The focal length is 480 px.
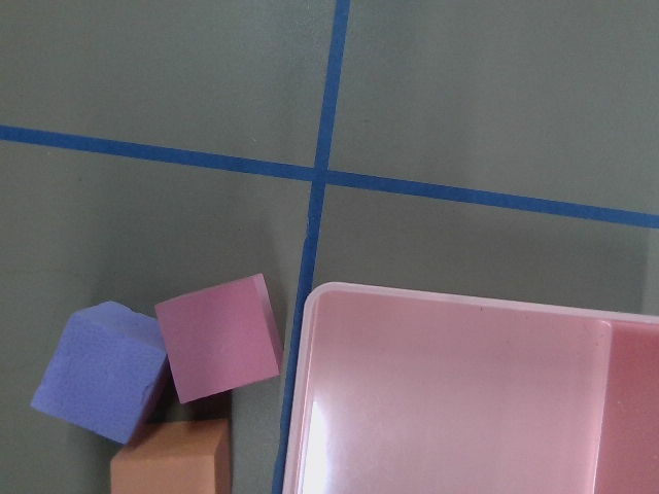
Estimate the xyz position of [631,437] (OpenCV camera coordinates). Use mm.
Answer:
(210, 134, 328)

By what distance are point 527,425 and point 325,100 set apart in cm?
28.0

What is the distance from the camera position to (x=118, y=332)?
0.277 metres

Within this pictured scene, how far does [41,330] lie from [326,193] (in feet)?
0.724

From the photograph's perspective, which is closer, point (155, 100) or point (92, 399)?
point (92, 399)

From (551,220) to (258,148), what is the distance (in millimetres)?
221

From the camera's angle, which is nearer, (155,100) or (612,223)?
(155,100)

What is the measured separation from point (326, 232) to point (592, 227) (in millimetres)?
199

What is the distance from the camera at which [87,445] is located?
331mm

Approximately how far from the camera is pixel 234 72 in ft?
1.106

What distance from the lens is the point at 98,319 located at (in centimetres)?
28.1

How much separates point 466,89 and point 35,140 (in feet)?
1.011

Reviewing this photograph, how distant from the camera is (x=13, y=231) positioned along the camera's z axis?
1.075ft

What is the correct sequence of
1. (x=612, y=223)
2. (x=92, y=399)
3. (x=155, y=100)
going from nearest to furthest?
(x=92, y=399), (x=155, y=100), (x=612, y=223)

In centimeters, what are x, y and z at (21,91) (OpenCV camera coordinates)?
(-21.4, -10.7, 32.8)

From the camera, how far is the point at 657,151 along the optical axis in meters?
0.358

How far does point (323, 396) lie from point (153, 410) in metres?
0.116

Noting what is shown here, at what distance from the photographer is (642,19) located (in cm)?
35.7

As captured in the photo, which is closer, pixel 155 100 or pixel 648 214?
pixel 155 100

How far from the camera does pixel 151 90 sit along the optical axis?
0.333 meters

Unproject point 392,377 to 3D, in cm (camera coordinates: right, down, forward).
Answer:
(4.5, 9.5, 34.3)

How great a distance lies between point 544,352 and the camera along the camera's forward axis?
350 millimetres

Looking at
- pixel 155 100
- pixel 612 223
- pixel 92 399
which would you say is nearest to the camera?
pixel 92 399
